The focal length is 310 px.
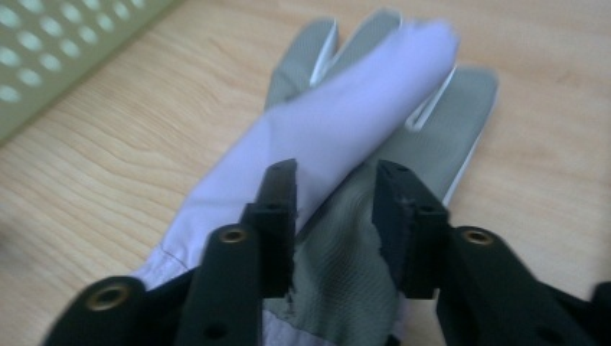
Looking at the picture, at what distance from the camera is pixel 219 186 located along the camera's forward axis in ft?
0.365

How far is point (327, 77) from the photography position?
6.54 inches

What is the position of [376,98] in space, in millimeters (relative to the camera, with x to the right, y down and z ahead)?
(22, -23, 96)

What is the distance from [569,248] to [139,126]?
0.233 meters

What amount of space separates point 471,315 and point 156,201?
15.3 cm

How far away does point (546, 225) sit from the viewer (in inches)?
5.52

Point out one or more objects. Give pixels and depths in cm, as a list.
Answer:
- pale green perforated basket (58, 49): 19.5 cm

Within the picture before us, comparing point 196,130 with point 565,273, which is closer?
point 565,273

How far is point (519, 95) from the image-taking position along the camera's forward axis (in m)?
0.179

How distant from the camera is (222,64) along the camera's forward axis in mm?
215

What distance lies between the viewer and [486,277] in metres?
0.056

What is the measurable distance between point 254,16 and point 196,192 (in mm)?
180

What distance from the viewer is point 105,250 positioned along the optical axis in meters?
0.153

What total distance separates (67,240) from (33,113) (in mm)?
99

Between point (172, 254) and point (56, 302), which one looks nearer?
point (172, 254)

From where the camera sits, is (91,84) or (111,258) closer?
(111,258)

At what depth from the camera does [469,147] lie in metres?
0.142

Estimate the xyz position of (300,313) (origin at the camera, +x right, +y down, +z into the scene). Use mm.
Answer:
(-1, 42, 93)
